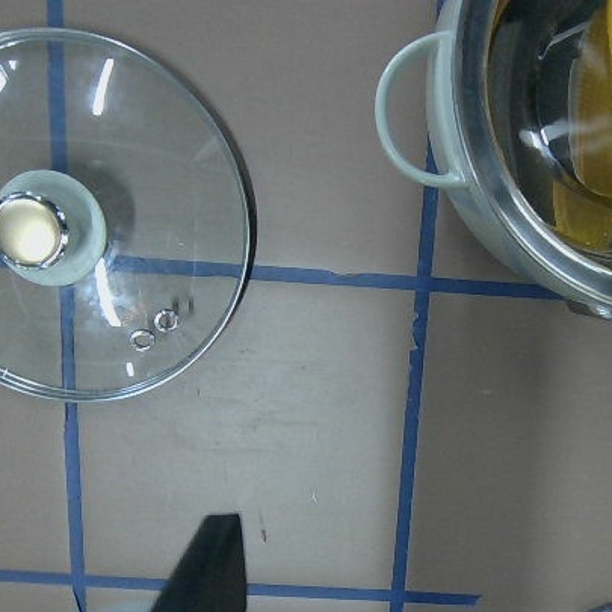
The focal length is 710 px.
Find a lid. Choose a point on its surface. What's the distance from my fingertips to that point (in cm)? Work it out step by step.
Where the fingertips would meet: at (454, 532), depth ~ 15.9 cm
Lid: at (76, 212), depth ~ 42.1 cm
Forward = object depth - fingertip depth = 42.1 - 15.9 = 26.2 cm
Right of the fingertips ~ -20.7 cm
Down from the fingertips ~ -12.7 cm
Straight-line distance = sqrt(forward**2 + right**2 + down**2) = sqrt(26.2**2 + (-20.7)**2 + (-12.7)**2) = 35.7 cm
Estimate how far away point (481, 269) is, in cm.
47.3
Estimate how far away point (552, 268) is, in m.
0.339
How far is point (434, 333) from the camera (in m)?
0.483
